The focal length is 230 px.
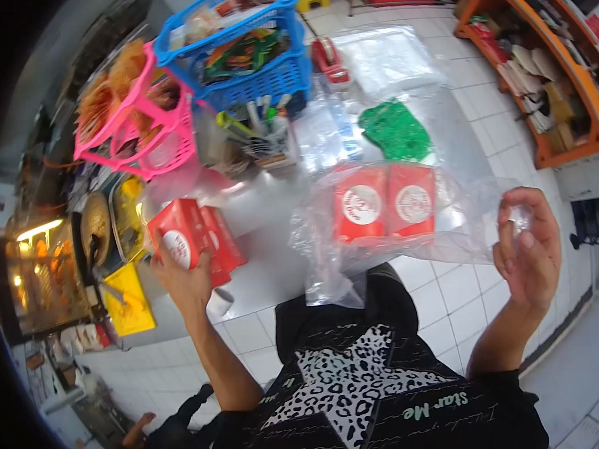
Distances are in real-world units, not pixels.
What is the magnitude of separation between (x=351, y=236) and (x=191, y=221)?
1.025ft

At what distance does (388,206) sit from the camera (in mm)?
472

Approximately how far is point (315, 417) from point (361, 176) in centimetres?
44.5

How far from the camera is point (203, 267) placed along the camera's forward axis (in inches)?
13.59

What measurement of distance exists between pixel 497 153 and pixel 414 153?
1319 mm

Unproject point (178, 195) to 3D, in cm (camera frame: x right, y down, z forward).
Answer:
(-32.6, -7.5, 54.6)

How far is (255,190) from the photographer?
81.5 cm

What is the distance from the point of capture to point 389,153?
1.744 ft

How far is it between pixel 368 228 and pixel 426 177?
18.2 cm

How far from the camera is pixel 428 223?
0.461 metres

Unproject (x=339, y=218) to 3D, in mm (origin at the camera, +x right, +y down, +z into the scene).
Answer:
(82, -12, 469)

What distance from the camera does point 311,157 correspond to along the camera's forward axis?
21.51 inches

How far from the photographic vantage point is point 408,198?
457 millimetres

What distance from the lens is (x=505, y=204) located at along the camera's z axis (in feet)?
0.505

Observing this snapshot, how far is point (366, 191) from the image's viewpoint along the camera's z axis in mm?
466

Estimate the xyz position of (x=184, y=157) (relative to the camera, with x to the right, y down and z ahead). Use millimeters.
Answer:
(-341, -188, 587)
